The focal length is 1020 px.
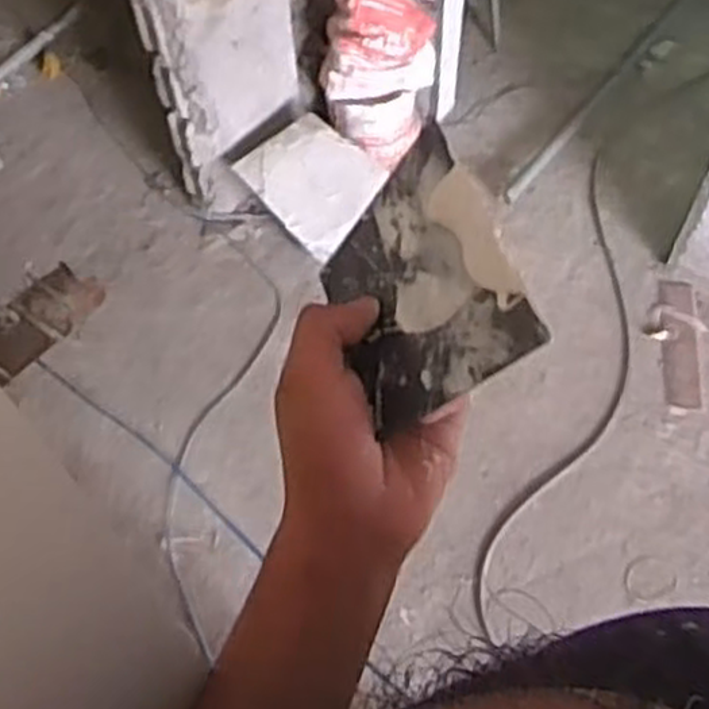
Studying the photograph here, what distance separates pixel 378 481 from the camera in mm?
453

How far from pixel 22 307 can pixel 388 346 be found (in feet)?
1.367

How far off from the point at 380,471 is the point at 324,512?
0.031 meters

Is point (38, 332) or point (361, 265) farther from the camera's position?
point (38, 332)

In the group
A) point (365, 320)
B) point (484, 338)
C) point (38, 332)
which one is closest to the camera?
point (484, 338)

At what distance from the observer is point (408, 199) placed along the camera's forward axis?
0.499 m

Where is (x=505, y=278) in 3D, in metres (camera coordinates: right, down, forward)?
(0.064, -0.032, 0.429)

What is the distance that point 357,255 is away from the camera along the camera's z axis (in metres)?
0.513

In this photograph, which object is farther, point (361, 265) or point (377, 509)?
point (361, 265)

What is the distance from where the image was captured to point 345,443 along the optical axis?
0.445m

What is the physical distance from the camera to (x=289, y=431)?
1.550 feet

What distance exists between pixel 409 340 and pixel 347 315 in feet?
0.107

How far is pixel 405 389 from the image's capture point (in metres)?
0.455

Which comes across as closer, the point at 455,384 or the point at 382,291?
the point at 455,384

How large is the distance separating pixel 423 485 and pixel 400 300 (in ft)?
0.286

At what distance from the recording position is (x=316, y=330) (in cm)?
47.1

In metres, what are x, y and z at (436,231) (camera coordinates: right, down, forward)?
(0.038, -0.057, 0.475)

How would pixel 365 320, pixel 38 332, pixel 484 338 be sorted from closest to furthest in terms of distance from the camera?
pixel 484 338
pixel 365 320
pixel 38 332

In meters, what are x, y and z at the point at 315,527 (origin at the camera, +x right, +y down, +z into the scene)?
(-0.017, 0.077, 0.452)

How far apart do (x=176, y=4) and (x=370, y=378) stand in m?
2.532

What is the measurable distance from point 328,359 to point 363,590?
0.343 ft

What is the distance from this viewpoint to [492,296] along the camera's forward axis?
43.4cm

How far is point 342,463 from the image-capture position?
44.4 centimetres
